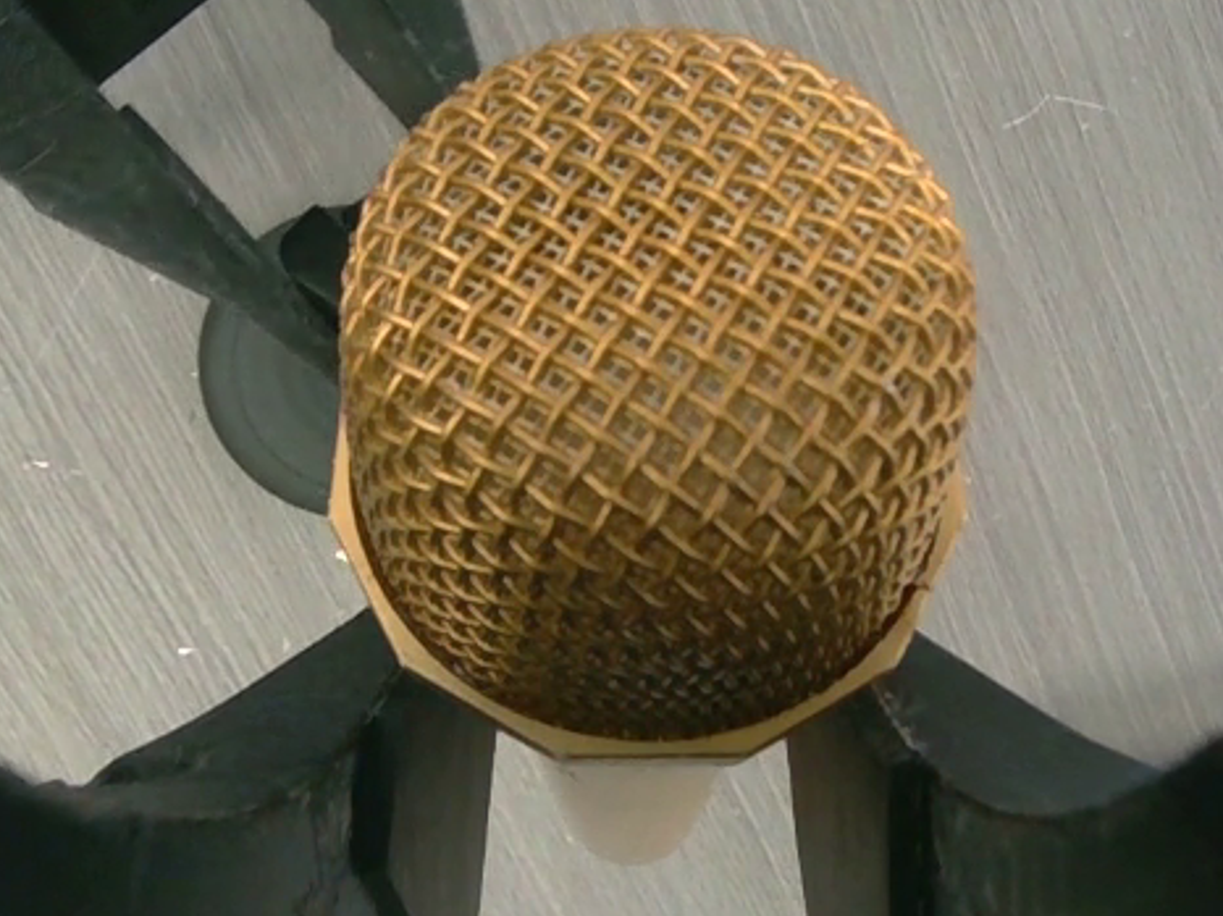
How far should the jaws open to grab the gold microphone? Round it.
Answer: 2 inches
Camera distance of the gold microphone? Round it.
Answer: 3 inches
